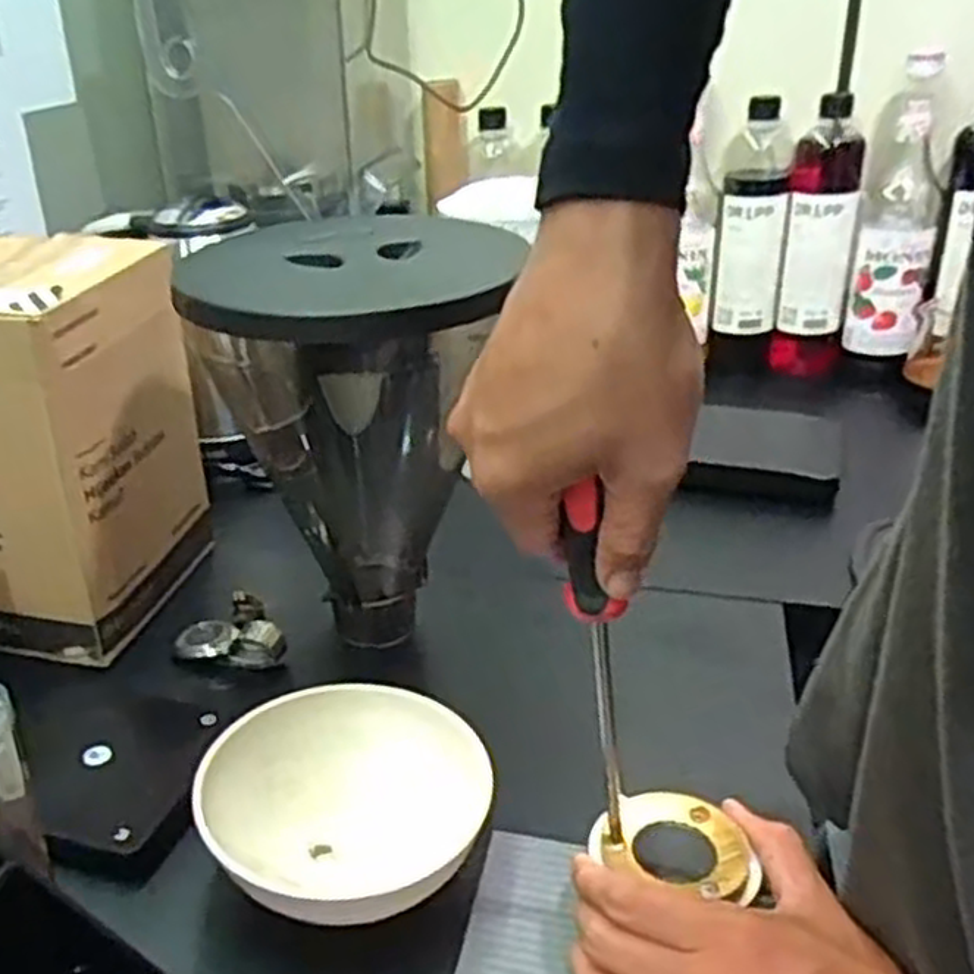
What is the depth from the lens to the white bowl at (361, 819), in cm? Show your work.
Edge pixels: (190, 805), (493, 805)
Real size across the line of sight ~ 15.3 cm
Apparent size = 493 - 190 = 303 px
Focal length ~ 1000 px
Distance = focal length * real size / apparent size = 1000 * 15.3 / 303 = 50.5 cm
